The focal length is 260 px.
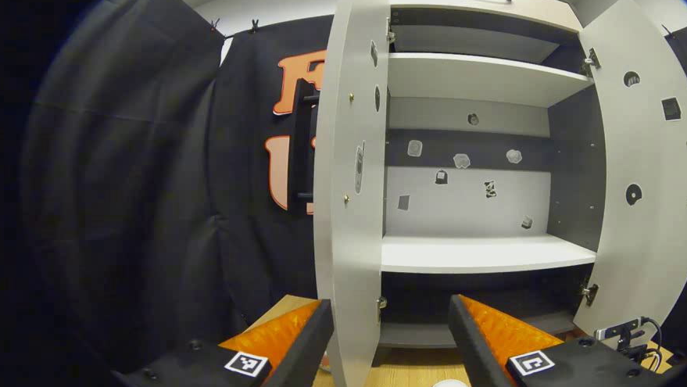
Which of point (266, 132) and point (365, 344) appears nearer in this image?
point (365, 344)

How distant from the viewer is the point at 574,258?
0.325 metres

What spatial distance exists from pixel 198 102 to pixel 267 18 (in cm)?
73.5

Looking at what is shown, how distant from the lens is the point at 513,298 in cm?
50.4

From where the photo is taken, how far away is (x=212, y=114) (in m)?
1.001

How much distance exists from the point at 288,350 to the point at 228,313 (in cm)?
111.6

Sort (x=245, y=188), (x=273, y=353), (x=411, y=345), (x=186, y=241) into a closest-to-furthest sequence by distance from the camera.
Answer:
(x=273, y=353)
(x=411, y=345)
(x=186, y=241)
(x=245, y=188)

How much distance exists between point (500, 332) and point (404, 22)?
2.379ft

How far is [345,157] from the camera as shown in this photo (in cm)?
20.6

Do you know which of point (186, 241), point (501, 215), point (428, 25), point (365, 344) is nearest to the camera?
point (365, 344)

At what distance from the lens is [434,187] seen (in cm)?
68.4

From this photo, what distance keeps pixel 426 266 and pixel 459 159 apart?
40.8 centimetres

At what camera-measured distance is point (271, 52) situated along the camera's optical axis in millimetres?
988

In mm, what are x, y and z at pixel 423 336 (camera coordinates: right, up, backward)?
(148, -340, -420)

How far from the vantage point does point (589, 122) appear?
0.342 meters

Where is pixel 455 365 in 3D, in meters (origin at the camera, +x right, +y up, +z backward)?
(0.239, -0.478, -0.420)

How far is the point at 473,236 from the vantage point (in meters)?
0.603

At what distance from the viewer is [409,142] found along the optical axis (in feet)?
2.280

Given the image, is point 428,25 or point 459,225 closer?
point 428,25

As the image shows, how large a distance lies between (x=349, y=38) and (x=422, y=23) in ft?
1.637

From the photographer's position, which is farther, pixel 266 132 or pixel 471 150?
pixel 266 132

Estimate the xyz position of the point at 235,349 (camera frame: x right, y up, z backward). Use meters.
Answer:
(-0.054, -0.079, -0.085)

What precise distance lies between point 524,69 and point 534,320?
25.99 inches
